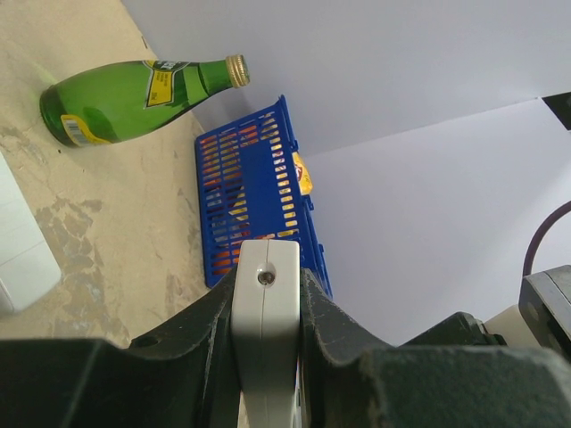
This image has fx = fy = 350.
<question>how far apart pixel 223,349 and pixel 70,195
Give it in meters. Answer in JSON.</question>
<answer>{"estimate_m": 0.307}</answer>
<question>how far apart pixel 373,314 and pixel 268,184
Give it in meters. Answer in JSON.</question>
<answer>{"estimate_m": 0.402}</answer>
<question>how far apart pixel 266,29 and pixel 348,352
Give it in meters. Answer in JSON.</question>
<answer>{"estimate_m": 0.666}</answer>
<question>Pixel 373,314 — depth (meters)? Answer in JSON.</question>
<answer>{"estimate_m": 0.803}</answer>
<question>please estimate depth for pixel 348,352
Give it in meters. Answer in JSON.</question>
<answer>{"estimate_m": 0.067}</answer>
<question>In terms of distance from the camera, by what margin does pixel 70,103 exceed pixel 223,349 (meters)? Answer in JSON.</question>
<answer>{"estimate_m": 0.215}</answer>
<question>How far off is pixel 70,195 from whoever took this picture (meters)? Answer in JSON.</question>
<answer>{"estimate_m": 0.322}</answer>
